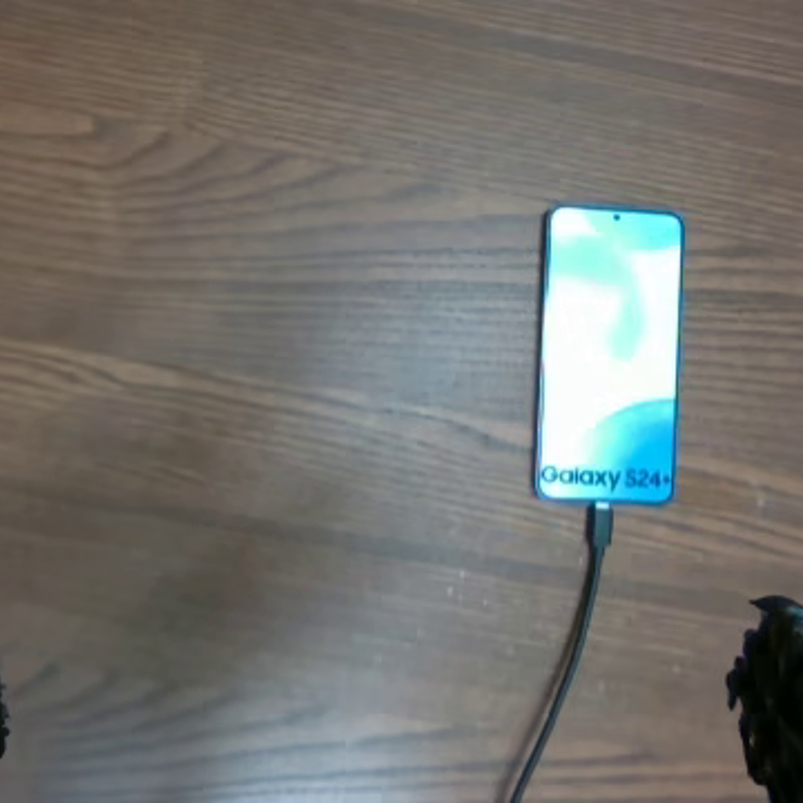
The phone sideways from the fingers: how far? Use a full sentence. Centering the tool tip on the phone calls for a sideways translation of 13.9cm to the right.
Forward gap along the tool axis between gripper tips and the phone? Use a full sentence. The along-axis distance from the fingertips to the phone works out to 29.3cm.
